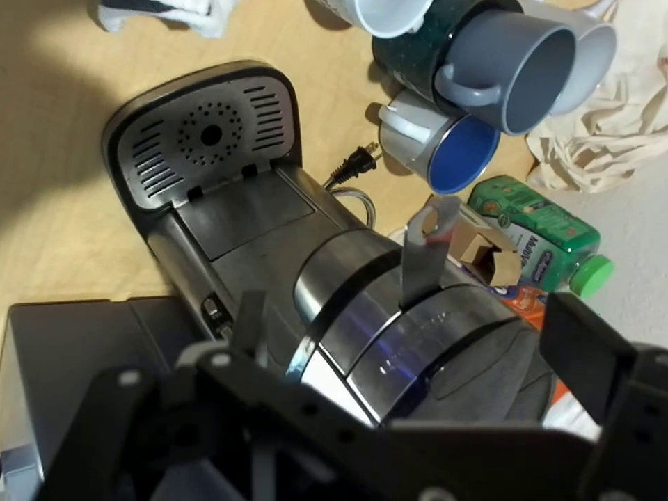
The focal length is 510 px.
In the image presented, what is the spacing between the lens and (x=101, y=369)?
1.282ft

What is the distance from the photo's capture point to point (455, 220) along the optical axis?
0.20m

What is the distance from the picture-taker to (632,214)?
81.5cm

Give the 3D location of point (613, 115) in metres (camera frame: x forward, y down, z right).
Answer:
(0.703, -0.180, 0.371)

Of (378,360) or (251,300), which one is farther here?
(378,360)

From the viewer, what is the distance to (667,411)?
0.315ft

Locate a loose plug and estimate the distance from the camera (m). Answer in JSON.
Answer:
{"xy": [354, 165], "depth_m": 0.543}

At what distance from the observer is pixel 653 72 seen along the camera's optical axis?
2.356 feet

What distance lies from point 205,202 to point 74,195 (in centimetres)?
10.2

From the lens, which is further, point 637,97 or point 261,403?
point 637,97

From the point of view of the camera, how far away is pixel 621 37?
68.8 cm

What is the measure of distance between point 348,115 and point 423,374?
0.36 meters

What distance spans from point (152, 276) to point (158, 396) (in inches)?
15.92

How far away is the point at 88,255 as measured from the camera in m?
0.43

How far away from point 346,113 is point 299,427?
0.46 meters

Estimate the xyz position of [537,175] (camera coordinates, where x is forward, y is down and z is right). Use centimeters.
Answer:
(79.7, -11.5, 30.9)

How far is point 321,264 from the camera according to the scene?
0.884 feet

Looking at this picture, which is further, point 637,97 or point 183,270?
point 637,97
